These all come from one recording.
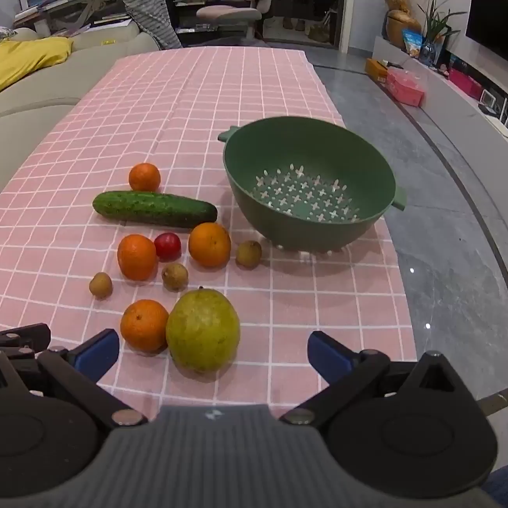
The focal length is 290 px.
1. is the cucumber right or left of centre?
left
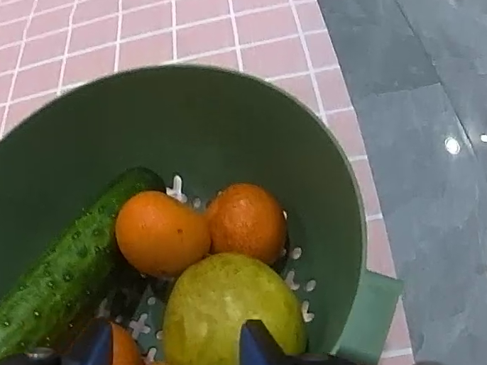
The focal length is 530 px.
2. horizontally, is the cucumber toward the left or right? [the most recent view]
left
